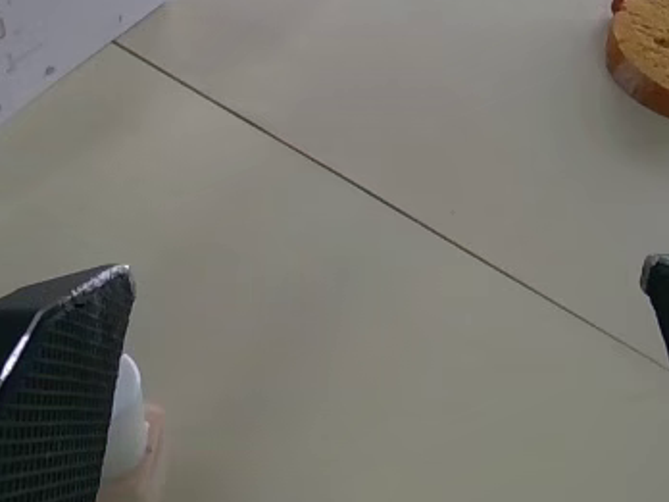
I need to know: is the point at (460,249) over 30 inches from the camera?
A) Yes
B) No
B) No
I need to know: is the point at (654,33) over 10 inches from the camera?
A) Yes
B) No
A) Yes
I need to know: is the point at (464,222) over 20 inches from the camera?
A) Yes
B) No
B) No
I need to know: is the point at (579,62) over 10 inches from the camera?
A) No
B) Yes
B) Yes
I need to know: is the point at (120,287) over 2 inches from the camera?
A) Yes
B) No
A) Yes
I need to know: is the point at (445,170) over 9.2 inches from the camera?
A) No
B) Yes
B) Yes
